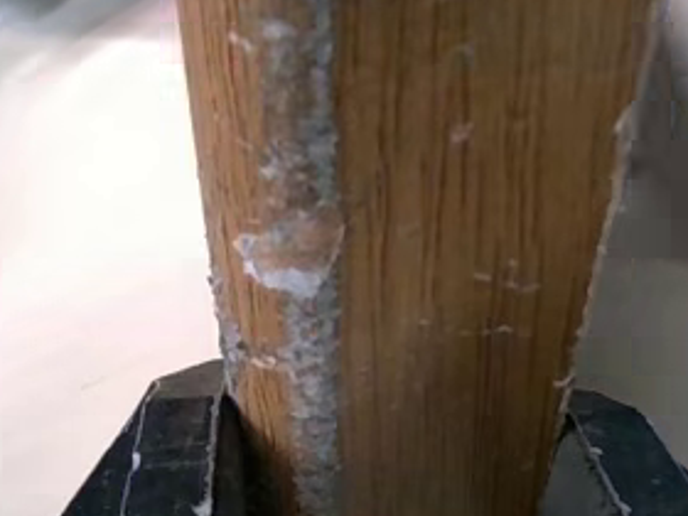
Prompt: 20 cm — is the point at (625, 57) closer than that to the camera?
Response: Yes.

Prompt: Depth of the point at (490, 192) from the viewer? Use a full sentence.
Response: From where the picture was taken, the point at (490, 192) is about 6.8 cm away.

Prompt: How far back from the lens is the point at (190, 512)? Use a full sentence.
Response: The point at (190, 512) appears at a camera distance of 7.0 cm.

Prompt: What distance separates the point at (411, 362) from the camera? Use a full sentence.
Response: Seen from the camera, the point at (411, 362) lies at a depth of 7.3 cm.

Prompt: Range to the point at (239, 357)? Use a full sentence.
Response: Looking through the camera, the point at (239, 357) is about 7.6 cm away.

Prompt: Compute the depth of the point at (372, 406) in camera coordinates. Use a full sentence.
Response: The picture puts the point at (372, 406) at a depth of 7.5 cm.

